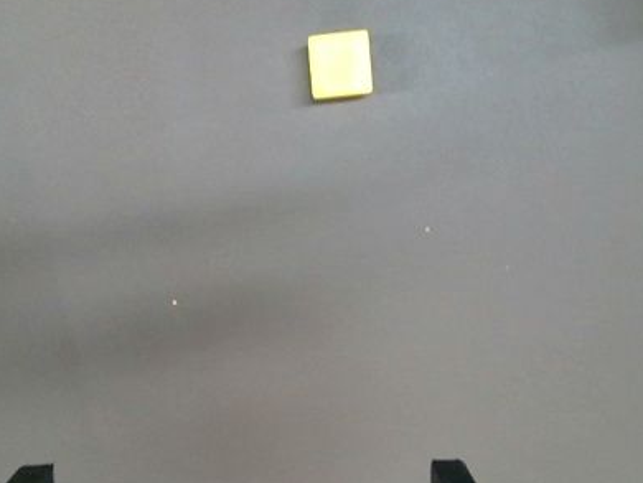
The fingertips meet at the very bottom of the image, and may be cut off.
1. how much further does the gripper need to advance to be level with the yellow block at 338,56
38.3 centimeters along the approach axis.
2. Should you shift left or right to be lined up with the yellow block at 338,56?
Hmm, right.
